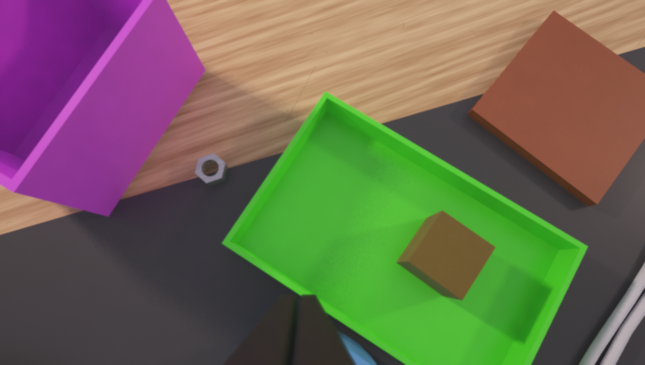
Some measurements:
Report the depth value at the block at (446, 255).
0.202 metres.
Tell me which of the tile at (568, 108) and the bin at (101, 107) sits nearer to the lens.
The bin.
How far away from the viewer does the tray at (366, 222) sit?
0.237 metres.
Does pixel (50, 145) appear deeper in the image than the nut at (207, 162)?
No.
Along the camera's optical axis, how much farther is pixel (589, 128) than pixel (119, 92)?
0.051 metres.
